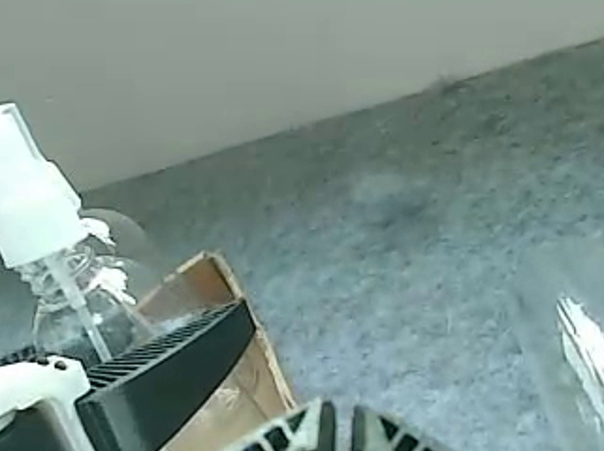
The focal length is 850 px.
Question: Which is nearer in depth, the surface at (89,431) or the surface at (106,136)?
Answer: The surface at (89,431), it seems.

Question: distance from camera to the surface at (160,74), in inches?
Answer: I'd say 22.9 inches.

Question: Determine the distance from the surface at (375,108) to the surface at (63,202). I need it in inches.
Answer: approx 11.5 inches

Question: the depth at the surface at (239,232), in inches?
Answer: The depth is 18.9 inches.

